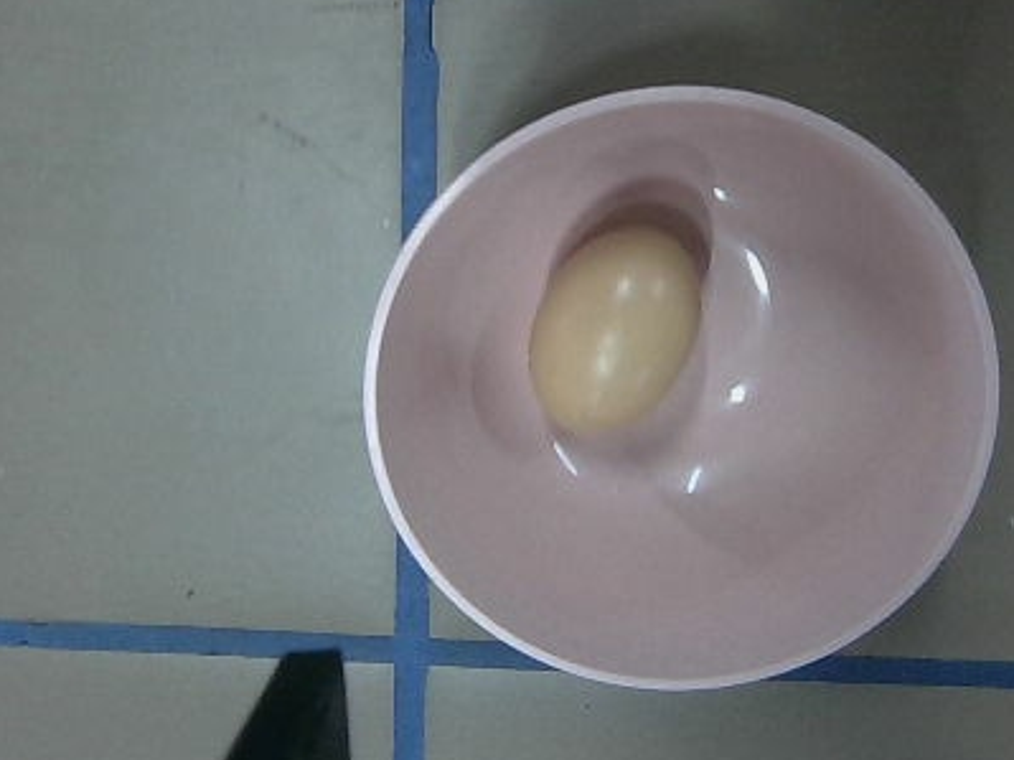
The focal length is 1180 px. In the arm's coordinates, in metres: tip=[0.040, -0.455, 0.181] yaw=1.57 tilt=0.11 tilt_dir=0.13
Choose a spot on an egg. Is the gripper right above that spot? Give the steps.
Egg: pixel (616, 318)
Going straight down, the gripper lands at: (645, 342)
Gap right in the picture ≈ -0.007 m
Gap up in the picture ≈ 0.007 m
Picture right, in the arm's axes = (cos(yaw), sin(yaw)) = (cos(1.57), sin(1.57)) = (0.001, 1.000)
Picture up, in the arm's axes = (-sin(yaw), cos(yaw)) = (-1.000, 0.001)
Move = gap right · picture right + gap up · picture up = -0.007 · (0.001, 1.000) + 0.007 · (-1.000, 0.001) = (-0.007, -0.007) m
Goal = tip + move = (0.040, -0.455) + (-0.007, -0.007) = (0.033, -0.462) m
Distance to move = √((-0.007)² + (-0.007)²) = 0.010 m
Lined up (within 0.02 m)? 0.010 < 0.02, so yes
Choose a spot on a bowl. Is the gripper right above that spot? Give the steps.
Bowl: pixel (712, 542)
Going straight down, the gripper lands at: (645, 342)
Gap right in the picture ≈ 0.019 m
Gap up in the picture ≈ -0.060 m
Picture right, in the arm's axes = (cos(yaw), sin(yaw)) = (cos(1.57), sin(1.57)) = (0.001, 1.000)
Picture up, in the arm's axes = (-sin(yaw), cos(yaw)) = (-1.000, 0.001)
Move = gap right · picture right + gap up · picture up = 0.019 · (0.001, 1.000) + (-0.060) · (-1.000, 0.001) = (0.060, 0.019) m
Goal = tip + move = (0.040, -0.455) + (0.060, 0.019) = (0.100, -0.436) m
Distance to move = √(0.060² + 0.019²) = 0.063 m
Lined up (within 0.02 m)? 0.063 ≥ 0.02, so no
